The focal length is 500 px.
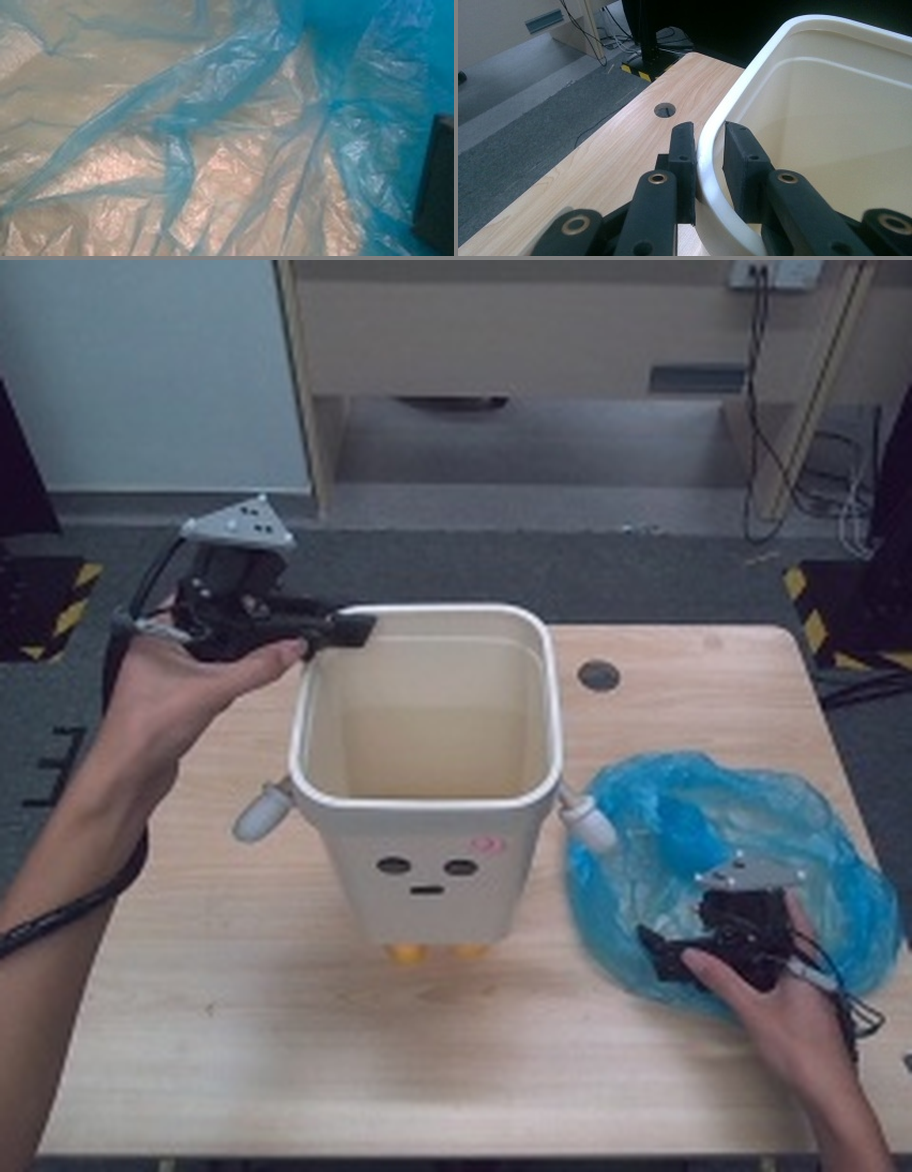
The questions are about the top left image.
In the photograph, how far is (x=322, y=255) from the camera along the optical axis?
0.107 meters

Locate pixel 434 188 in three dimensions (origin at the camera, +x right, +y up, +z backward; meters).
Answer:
(0.034, -0.010, -0.088)

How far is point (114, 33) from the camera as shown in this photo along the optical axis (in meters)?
0.123

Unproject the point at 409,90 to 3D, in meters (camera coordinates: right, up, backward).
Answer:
(0.040, 0.009, -0.119)

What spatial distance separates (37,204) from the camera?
0.102m

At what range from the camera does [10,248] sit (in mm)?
89

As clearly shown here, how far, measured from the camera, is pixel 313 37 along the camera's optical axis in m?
0.129

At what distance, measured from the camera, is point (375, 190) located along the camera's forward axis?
4.18 inches

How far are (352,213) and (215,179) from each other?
3.0 cm

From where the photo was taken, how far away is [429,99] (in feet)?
0.389

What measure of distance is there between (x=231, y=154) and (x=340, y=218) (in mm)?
26

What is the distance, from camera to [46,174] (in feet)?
0.351

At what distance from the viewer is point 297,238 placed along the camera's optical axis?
0.107 m

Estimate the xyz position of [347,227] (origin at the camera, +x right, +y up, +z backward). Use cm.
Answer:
(2.5, -2.1, -11.0)
